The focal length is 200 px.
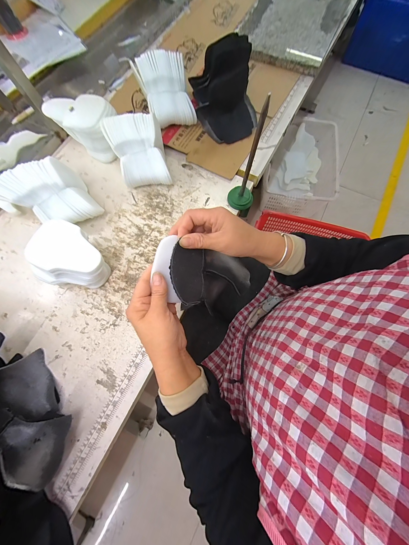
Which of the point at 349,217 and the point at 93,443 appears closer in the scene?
the point at 93,443

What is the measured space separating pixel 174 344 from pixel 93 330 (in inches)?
10.03

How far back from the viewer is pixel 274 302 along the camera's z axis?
1.419 feet

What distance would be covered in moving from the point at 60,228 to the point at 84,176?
0.714ft

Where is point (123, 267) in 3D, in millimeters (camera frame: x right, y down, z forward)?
(-186, -11, 455)

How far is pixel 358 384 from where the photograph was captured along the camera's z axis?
154mm

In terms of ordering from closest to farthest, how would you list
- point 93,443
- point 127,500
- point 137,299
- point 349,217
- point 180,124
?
1. point 137,299
2. point 93,443
3. point 180,124
4. point 127,500
5. point 349,217

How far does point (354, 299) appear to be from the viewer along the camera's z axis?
213 mm

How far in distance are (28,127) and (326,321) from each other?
902 mm

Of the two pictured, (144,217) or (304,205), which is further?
(304,205)

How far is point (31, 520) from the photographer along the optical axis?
0.301 metres

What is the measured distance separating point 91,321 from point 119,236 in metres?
0.204

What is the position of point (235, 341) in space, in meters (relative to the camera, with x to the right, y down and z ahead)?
(0.071, 0.159, 0.454)

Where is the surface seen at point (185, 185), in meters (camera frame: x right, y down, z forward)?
(-0.050, -0.228, 0.517)

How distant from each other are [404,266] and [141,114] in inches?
21.64

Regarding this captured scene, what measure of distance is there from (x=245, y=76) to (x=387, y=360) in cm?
60.6

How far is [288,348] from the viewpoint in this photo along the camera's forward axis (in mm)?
225

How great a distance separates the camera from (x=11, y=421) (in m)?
0.316

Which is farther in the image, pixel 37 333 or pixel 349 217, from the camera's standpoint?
pixel 349 217

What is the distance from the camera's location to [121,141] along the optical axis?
0.441 metres

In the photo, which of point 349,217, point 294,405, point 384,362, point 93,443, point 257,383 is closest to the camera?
point 384,362

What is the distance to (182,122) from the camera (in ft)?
1.806

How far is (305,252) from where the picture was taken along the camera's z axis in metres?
0.324
